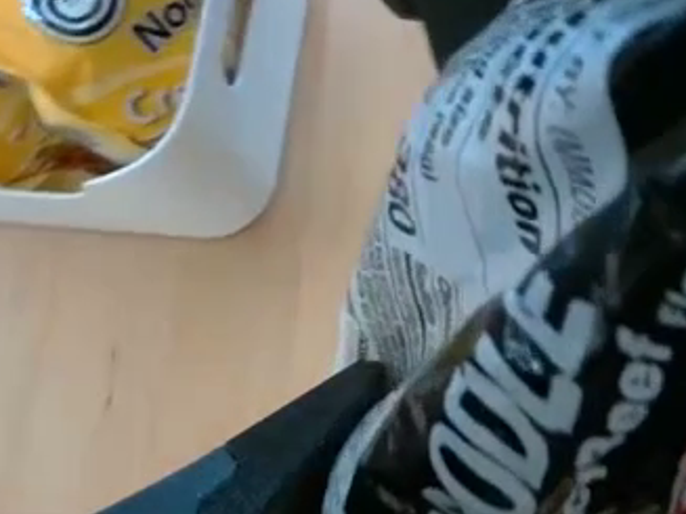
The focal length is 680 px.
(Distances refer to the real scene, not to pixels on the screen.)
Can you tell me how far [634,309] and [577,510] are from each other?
22mm

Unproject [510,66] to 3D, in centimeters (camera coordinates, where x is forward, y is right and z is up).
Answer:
(6.8, 1.7, 2.0)

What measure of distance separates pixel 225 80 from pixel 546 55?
0.155 meters

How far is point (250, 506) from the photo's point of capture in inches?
2.53

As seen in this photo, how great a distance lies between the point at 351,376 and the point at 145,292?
18.3 cm

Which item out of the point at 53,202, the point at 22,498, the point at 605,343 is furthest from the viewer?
the point at 22,498

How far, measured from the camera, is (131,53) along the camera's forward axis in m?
0.186

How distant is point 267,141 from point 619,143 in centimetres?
20.0

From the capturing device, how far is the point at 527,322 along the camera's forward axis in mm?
60

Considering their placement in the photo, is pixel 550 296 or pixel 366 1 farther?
pixel 366 1

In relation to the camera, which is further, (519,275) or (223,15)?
(223,15)

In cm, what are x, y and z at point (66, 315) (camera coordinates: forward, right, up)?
(27.2, -10.0, -2.2)

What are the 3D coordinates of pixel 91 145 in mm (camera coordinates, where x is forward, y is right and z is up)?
(210, -70, 32)

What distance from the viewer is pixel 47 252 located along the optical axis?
28.1 centimetres

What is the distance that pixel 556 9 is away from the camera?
2.66 inches

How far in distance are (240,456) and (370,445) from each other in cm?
1.4

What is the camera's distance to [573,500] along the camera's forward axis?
2.48 inches

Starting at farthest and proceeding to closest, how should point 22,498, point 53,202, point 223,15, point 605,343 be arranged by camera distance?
point 22,498 > point 53,202 > point 223,15 > point 605,343

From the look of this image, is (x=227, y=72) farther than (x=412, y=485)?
Yes

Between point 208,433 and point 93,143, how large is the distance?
10.4 centimetres

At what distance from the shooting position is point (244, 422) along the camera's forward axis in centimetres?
24.4

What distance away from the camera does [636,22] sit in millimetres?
58

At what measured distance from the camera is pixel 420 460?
68 mm
